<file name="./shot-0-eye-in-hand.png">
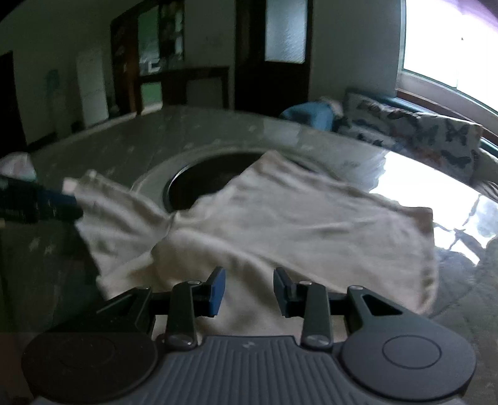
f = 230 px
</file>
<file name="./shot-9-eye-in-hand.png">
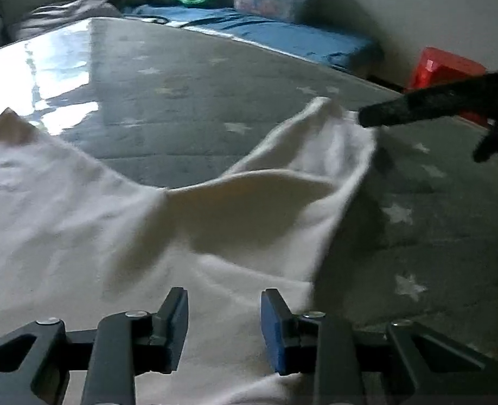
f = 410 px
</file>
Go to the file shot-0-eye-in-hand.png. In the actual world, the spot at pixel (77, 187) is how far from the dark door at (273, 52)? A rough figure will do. about 2.7 m
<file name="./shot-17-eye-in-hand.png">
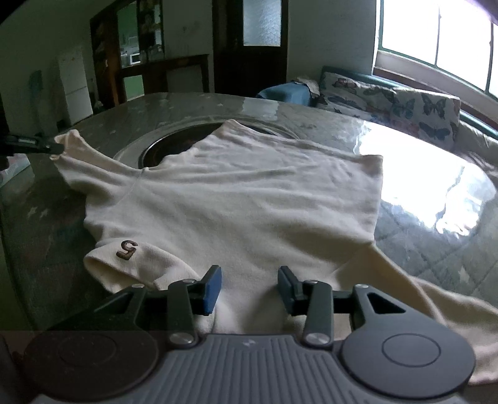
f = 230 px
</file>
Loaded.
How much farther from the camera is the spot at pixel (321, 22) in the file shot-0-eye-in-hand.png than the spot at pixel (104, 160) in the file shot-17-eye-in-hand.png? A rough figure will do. 1.2 m
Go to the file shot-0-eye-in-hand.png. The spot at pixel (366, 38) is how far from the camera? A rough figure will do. about 1.4 m
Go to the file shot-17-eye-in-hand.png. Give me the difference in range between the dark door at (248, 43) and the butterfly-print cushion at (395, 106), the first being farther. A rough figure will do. about 0.9 m
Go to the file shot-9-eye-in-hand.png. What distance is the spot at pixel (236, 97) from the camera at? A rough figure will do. about 0.4 m
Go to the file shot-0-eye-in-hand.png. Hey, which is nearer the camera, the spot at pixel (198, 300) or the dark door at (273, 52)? the spot at pixel (198, 300)
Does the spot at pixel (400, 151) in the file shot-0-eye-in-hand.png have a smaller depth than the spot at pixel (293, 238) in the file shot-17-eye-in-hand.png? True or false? false
